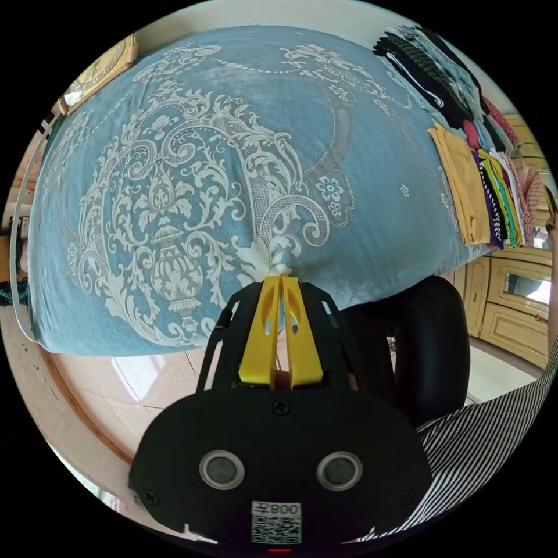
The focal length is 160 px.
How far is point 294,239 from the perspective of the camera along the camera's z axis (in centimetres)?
21.4

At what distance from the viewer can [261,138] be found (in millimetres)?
189

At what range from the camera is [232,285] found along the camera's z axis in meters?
0.207

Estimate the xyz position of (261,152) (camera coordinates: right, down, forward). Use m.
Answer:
(-0.027, -0.191, 0.193)

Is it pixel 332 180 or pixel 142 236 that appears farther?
pixel 332 180

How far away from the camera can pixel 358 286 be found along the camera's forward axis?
23.7cm

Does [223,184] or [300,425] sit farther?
[223,184]

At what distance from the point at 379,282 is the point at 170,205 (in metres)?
0.340

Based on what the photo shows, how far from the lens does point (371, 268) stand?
236 mm

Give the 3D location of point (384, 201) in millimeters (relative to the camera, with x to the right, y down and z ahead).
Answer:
(180, -142, 228)

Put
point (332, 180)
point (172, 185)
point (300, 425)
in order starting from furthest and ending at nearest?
1. point (332, 180)
2. point (172, 185)
3. point (300, 425)

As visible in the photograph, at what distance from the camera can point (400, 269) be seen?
0.800ft

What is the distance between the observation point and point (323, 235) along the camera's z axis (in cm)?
22.0

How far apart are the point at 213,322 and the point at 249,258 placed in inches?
3.91

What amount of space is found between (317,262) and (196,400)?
0.207 meters

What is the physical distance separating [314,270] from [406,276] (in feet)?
0.611

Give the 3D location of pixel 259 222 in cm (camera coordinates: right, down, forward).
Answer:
(-2.8, -8.0, 20.5)

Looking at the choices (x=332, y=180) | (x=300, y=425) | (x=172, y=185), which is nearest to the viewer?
(x=300, y=425)

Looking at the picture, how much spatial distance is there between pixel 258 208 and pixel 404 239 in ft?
0.838

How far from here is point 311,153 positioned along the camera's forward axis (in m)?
0.204

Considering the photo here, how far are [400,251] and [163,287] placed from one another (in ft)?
1.251

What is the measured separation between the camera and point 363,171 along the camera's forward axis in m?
0.218
